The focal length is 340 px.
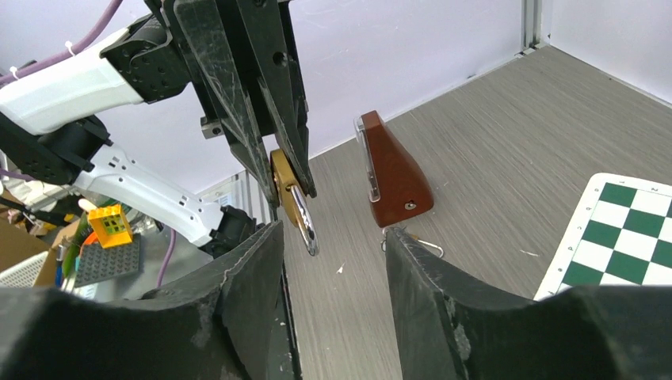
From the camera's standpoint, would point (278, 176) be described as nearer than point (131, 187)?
Yes

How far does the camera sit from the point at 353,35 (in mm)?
726

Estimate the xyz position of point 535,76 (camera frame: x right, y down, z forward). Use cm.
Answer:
(41.7, -24.3, 71.8)

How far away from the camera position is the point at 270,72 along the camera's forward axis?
0.641 feet

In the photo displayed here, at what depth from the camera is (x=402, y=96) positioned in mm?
859

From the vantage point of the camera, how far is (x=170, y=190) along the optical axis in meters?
0.51

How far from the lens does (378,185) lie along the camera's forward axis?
1.812ft

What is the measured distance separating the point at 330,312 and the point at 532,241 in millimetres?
325

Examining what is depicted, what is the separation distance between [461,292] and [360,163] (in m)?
0.68

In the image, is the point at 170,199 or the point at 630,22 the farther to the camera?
the point at 630,22

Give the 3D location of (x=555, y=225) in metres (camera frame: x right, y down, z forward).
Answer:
(0.321, 0.050, 0.502)

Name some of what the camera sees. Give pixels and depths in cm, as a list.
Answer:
- padlock (283, 177): 18.7 cm

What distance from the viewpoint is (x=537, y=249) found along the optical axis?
0.49 meters

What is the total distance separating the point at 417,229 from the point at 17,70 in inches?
22.07

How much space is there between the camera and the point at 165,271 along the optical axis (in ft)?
2.47

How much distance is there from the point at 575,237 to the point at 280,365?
471 mm

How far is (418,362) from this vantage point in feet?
0.28

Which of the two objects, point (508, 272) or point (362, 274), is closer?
point (508, 272)
